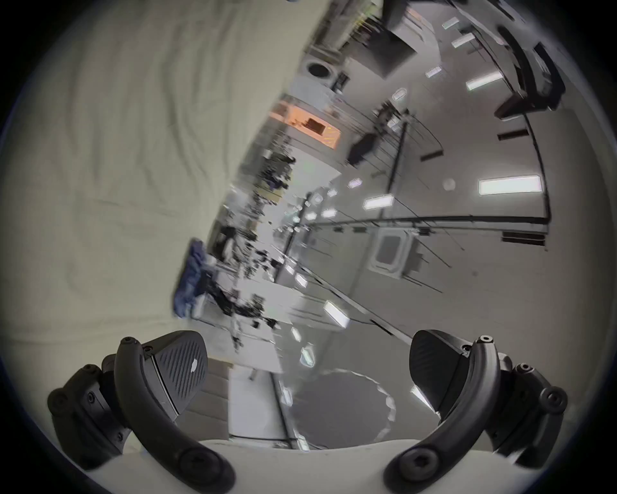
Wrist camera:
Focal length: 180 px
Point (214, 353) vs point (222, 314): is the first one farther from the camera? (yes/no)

no

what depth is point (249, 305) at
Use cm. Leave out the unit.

271

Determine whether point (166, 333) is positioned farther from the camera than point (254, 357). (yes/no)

no

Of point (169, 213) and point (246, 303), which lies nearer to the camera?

point (169, 213)

